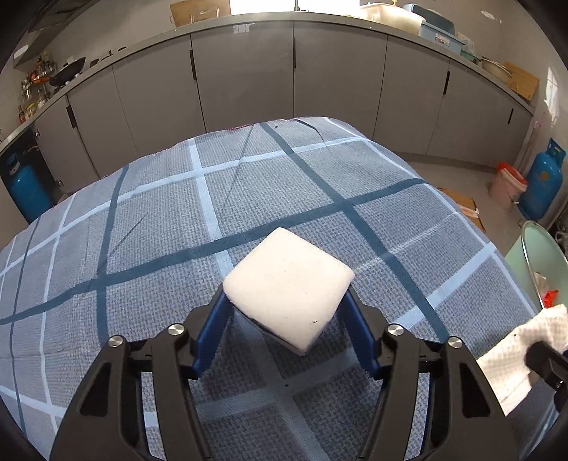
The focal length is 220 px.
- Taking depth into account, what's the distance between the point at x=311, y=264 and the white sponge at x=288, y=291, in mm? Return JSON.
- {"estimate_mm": 19}
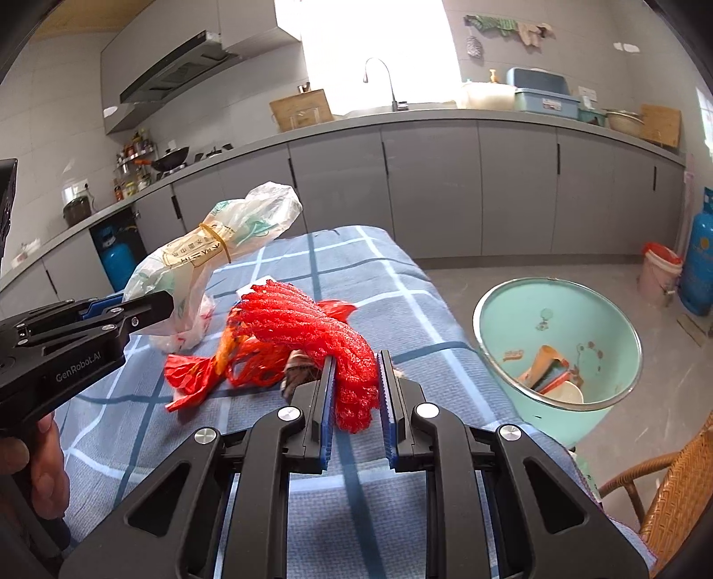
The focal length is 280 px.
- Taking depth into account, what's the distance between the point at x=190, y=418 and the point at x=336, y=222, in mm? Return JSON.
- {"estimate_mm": 1173}
